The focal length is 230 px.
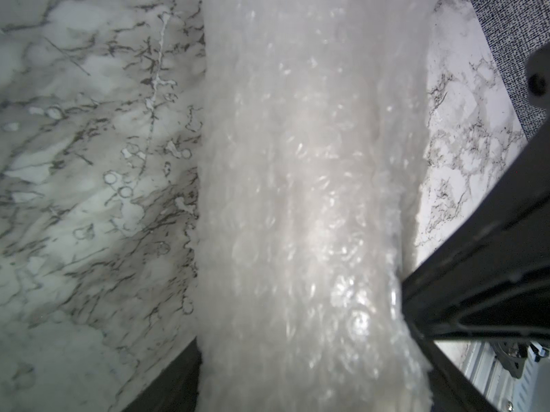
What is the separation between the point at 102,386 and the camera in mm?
97

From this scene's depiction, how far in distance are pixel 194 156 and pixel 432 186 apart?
0.708 feet

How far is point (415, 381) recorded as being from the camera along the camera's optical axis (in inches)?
2.39

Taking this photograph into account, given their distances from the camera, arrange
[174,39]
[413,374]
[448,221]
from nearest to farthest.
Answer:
[413,374] → [174,39] → [448,221]

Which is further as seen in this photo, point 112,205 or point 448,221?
point 448,221

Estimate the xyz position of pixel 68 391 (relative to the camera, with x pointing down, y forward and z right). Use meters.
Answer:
(0.064, 0.094, -0.075)

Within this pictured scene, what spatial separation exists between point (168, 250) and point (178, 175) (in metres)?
0.033

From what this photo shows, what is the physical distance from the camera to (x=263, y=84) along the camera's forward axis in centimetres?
6.3

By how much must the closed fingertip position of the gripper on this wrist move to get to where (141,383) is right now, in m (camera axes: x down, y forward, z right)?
(0.017, 0.007, -0.066)

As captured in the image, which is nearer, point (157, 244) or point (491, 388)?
point (157, 244)

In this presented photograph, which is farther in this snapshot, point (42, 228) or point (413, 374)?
point (42, 228)

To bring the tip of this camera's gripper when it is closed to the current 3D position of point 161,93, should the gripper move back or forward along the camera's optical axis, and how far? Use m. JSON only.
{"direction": "forward", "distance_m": 0.023}

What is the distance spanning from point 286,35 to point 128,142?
0.274ft

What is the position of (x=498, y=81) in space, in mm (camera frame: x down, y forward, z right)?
(-173, 305, 331)

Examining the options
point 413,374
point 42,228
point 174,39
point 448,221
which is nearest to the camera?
point 413,374

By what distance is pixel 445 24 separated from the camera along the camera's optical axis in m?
0.253

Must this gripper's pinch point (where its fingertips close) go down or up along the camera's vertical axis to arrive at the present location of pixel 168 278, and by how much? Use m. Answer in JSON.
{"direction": "up", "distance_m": 0.021}

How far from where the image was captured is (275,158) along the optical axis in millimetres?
60

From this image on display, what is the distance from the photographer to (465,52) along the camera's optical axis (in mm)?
269

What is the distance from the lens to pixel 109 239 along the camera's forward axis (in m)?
0.104

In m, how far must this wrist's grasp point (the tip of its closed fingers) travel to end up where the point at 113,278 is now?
0.081

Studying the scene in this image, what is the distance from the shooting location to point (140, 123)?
0.112 meters

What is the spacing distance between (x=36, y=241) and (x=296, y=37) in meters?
0.112

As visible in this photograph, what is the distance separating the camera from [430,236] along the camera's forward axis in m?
0.203

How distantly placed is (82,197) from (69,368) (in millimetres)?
60

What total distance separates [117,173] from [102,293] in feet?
0.152

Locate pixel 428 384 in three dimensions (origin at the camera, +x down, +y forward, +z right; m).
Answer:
(0.051, 0.065, 0.047)
